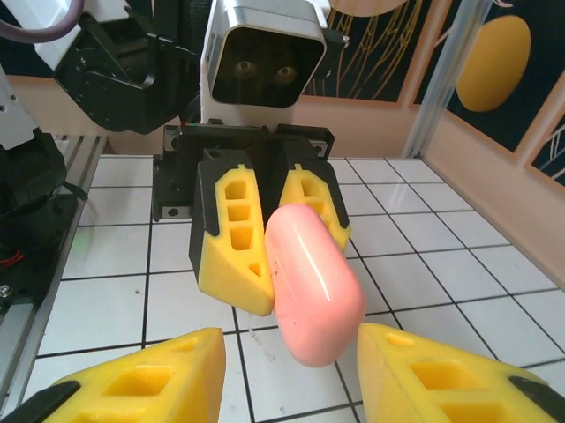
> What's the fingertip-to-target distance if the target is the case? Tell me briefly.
I'd put it at 25 millimeters.
